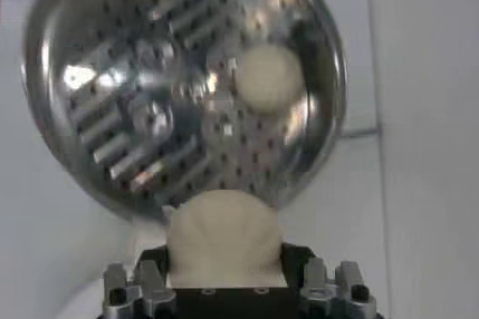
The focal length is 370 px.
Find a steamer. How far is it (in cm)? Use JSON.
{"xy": [128, 125], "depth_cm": 38.0}
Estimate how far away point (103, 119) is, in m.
0.376
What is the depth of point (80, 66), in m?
0.378
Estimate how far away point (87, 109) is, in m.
0.374
